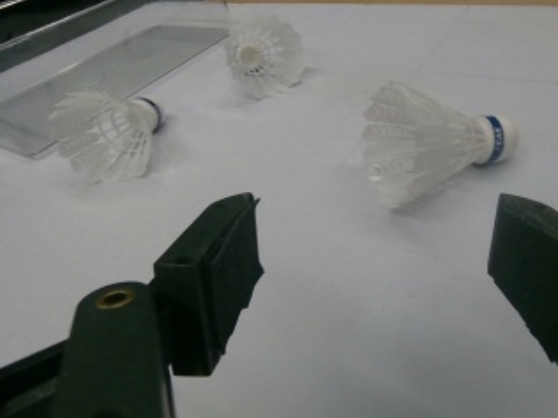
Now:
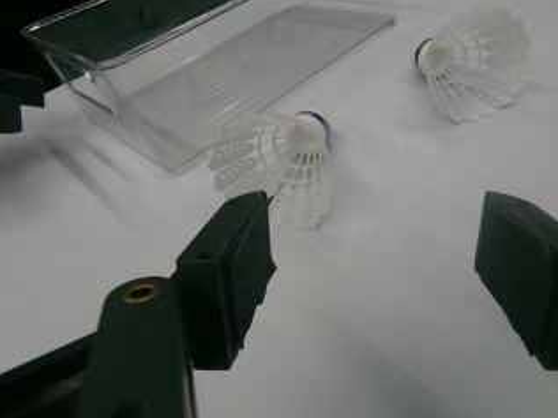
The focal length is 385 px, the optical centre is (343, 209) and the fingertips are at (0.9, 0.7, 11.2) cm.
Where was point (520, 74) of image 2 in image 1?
[302, 62]
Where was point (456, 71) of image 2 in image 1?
[265, 64]
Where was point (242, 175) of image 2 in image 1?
[84, 146]
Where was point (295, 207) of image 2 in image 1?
[132, 166]
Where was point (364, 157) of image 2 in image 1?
[190, 128]
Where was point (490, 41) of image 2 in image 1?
[279, 40]
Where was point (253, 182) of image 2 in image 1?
[96, 152]
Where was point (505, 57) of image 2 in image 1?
[291, 50]
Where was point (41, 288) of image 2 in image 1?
out of view
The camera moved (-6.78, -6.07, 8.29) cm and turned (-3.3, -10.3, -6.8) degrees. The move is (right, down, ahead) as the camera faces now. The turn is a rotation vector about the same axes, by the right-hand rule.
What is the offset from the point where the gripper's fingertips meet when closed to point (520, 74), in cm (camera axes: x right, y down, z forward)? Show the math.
In image 1: (302, 62)
Lens distortion: small
With the camera's turn undone = (302, 62) rotated by (3.3, 10.3, 6.8) degrees = (391, 36)
Shift in x = 391 - 520 = -129 px
Pixels from centre = 391 - 343 = 48 px
Depth = (focal length · move right - pixels from centre · move ahead) / shift = (385 · (-6.78) - 48 · 8.29) / (-129) = (-2610.3 - 397.92) / (-129) = -3008.22 / (-129) = 23.3 cm
Right of the camera = (x - centre x) · depth / focal length = (520 - 343) · 23.3 / 385 = 10.7 cm
Down from the camera = (y - centre y) · depth / focal length = (74 - 209) · 23.3 / 385 = -8.2 cm
From the fingertips = (right, down, depth) - fingertips = (10.7, -8.2, 23.3) - (0.9, 0.7, 11.2) = (9.8, -8.9, 12.1) cm
Would closing now pinch that exact spot? no
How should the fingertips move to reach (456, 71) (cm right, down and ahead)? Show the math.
In image 1: (265, 64)
Lens distortion: small
With the camera's turn undone = (265, 64) rotated by (3.3, 10.3, 6.8) degrees = (353, 36)
Shift in x = 353 - 456 = -103 px
Pixels from centre = 353 - 343 = 10 px
Depth = (focal length · move right - pixels from centre · move ahead) / shift = (385 · (-6.78) - 10 · 8.29) / (-103) = (-2610.3 - 82.9) / (-103) = -2693.2 / (-103) = 26.1 cm
Right of the camera = (x - centre x) · depth / focal length = (456 - 343) · 26.1 / 385 = 7.7 cm
Down from the camera = (y - centre y) · depth / focal length = (71 - 209) · 26.1 / 385 = -9.4 cm
From the fingertips = (right, down, depth) - fingertips = (7.7, -9.4, 26.1) - (0.9, 0.7, 11.2) = (6.8, -10.1, 14.9) cm
Would closing now pinch that exact spot? no
